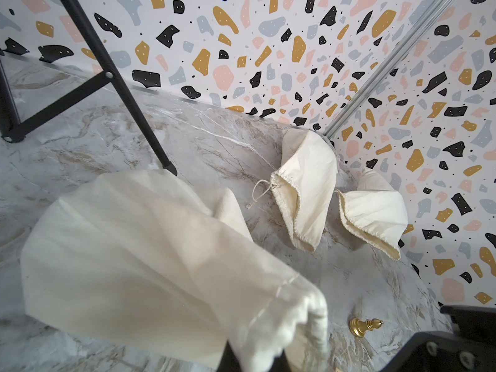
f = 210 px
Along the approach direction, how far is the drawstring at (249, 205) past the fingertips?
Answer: 29.0 cm.
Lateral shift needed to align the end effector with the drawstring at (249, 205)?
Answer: 1.1 cm left.
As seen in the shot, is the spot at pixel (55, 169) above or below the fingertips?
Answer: Above.
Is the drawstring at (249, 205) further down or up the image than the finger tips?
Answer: Up.
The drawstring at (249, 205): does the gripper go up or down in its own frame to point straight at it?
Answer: Down.
